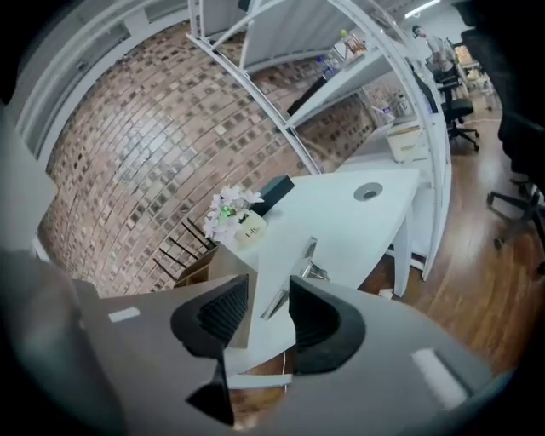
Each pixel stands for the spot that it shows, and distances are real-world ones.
Give an estimate of the distance between the spot at (248, 169) and the spot at (172, 140). Answer in a sentence.
That's roughly 43.1 cm.

Please determine whether the spot at (248, 169) is closer to the camera than the spot at (215, 203). Yes or no?
no

As seen in the photo, which lies farther from the camera: the spot at (270, 312) or the spot at (315, 132)? Answer in a sentence.
The spot at (315, 132) is further.

